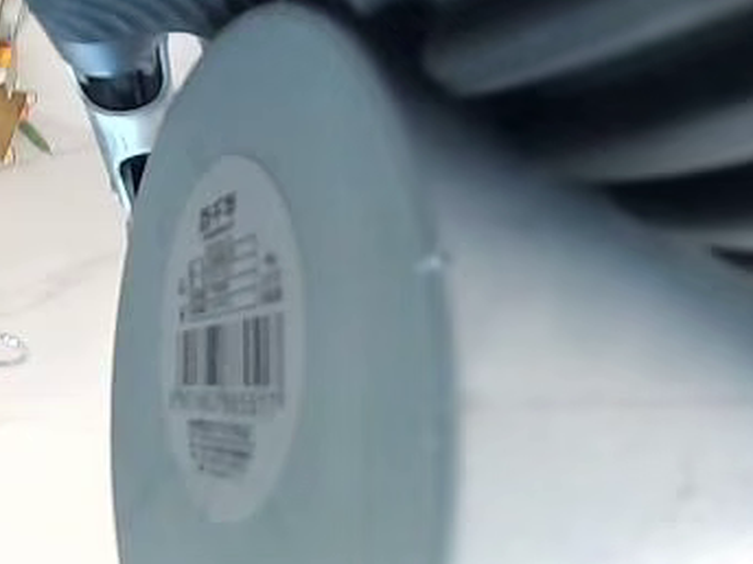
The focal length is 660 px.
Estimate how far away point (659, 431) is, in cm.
6.6
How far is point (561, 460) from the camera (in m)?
0.061
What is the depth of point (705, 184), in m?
0.065
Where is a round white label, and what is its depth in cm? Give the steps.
Location: (230, 361)
Opposite edges: (233, 156), (233, 519)
Size in the image = 519 - 156 = 363 px
Real size ~ 4.6 cm
Depth = focal length * real size / size in the image = 660 * 4.6 / 363 = 8.4 cm
